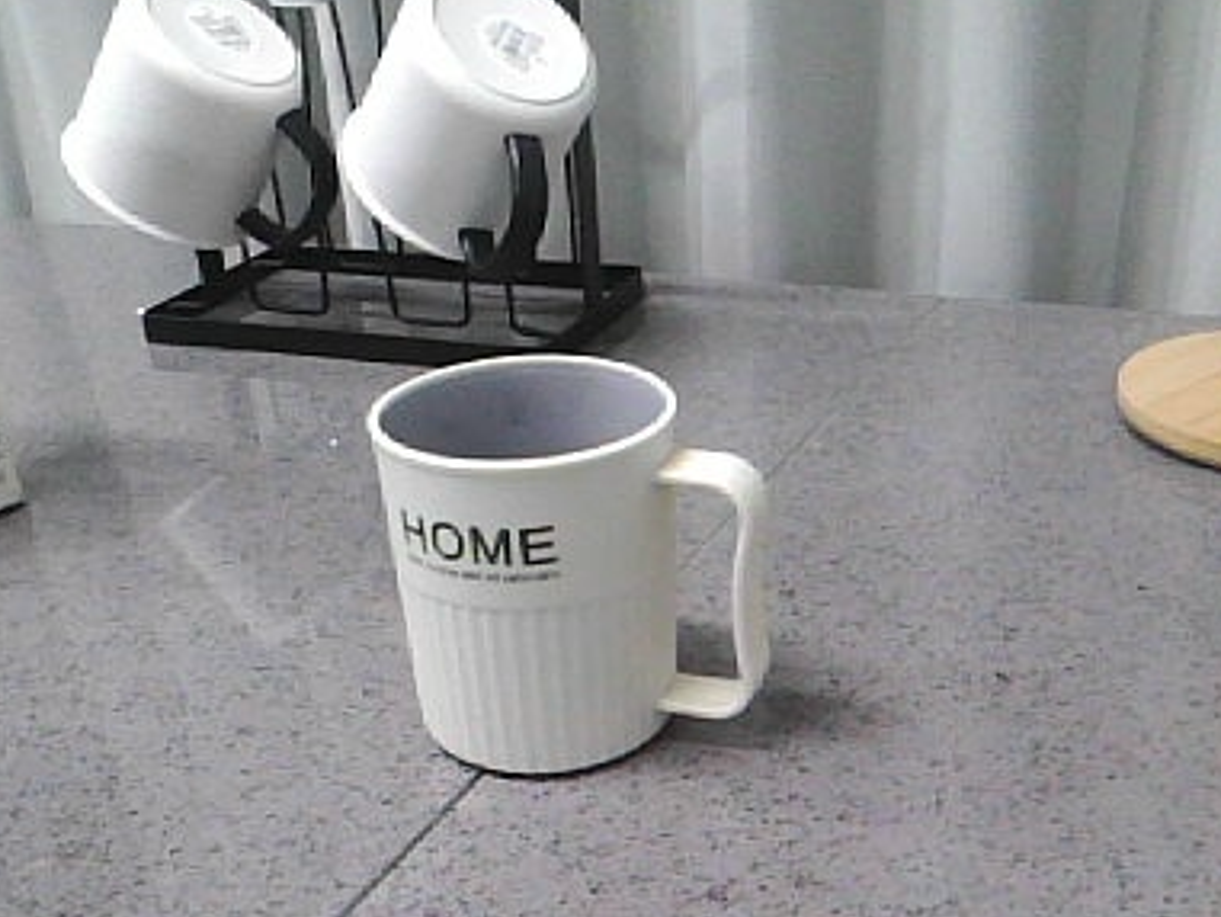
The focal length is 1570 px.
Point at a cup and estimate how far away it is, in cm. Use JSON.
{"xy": [533, 469], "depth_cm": 39.2}
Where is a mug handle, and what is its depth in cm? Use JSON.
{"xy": [697, 469], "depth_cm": 41.3}
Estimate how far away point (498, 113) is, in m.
0.634
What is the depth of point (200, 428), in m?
0.681
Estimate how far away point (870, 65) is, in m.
0.793
